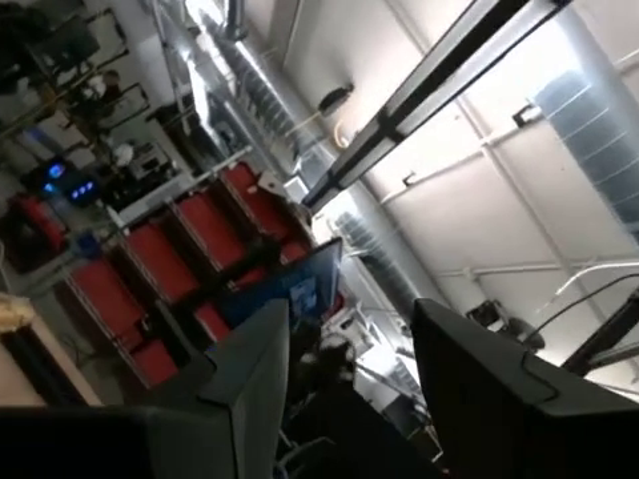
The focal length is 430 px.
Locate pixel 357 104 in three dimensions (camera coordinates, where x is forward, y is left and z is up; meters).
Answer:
(3.665, -0.318, 1.144)

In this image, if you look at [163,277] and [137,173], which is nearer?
[163,277]

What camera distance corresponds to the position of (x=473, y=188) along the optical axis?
3.05m

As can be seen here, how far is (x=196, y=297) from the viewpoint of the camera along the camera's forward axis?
1313 mm

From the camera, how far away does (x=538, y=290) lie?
308.3cm

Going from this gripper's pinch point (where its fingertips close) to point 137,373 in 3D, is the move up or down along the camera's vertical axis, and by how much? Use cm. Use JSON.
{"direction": "down", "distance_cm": 71.8}

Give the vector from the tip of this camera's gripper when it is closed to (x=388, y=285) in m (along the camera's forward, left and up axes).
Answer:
(4.283, -0.684, -0.446)

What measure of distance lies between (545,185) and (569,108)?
88.9 cm

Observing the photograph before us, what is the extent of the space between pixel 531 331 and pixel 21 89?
16.193 ft

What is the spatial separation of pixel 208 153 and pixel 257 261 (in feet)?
13.91

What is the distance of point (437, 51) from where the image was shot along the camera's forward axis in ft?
5.47

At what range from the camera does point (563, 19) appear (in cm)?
160.5

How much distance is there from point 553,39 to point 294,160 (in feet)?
10.64

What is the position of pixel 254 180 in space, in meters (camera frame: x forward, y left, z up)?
(2.416, 0.363, 0.331)

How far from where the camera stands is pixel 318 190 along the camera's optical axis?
3472mm

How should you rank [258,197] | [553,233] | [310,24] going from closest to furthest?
[258,197] < [553,233] < [310,24]

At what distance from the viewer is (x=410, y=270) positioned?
4.13m

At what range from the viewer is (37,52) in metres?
3.62

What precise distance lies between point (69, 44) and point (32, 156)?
4.496ft

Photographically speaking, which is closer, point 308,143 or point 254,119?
point 308,143

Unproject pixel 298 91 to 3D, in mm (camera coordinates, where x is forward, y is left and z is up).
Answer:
(4336, 210, 1490)

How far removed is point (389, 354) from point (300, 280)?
3.92 meters

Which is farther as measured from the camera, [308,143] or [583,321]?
[308,143]

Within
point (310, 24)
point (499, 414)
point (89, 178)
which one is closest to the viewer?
point (499, 414)

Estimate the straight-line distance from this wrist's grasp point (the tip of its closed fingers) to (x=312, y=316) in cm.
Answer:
159.4

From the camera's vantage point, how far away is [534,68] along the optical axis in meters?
1.74

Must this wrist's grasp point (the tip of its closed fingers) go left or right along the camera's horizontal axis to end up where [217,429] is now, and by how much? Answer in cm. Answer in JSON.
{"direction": "left", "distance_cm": 2.0}
